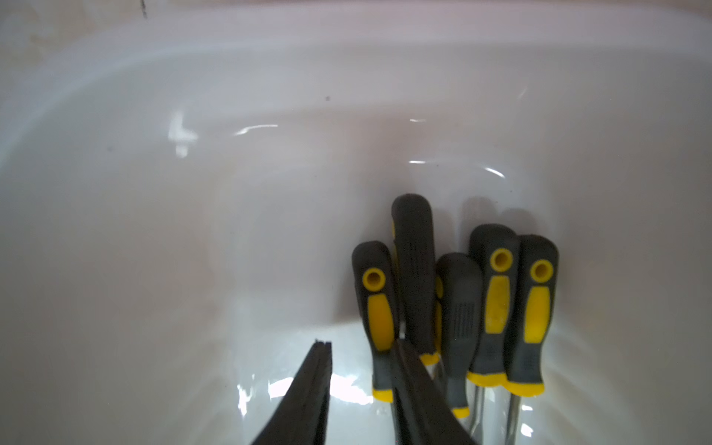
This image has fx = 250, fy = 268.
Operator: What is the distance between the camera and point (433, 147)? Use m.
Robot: Roughly 0.102 m.
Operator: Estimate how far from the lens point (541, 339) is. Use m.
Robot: I'd say 0.099 m.
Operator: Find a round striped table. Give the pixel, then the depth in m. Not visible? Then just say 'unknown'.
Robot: unknown
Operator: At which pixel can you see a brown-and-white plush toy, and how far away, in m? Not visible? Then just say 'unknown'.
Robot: unknown
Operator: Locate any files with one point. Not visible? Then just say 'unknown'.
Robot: (497, 300)
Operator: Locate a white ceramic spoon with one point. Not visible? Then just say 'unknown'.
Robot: unknown
